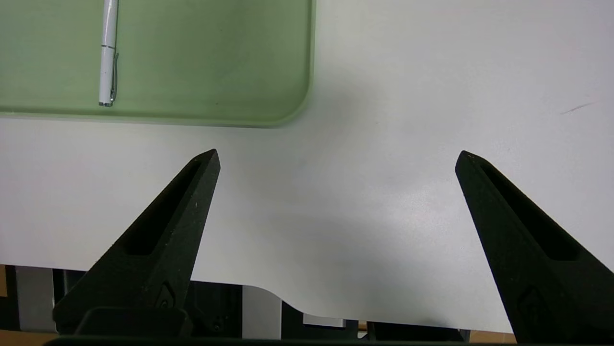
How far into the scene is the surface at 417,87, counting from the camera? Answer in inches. 9.7 in
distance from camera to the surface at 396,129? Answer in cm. 25.2 cm
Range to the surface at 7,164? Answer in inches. 11.0 in
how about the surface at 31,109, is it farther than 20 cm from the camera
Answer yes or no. yes
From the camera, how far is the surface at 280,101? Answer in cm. 25.4 cm
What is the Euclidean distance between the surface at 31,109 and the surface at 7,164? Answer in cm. 5.8 cm
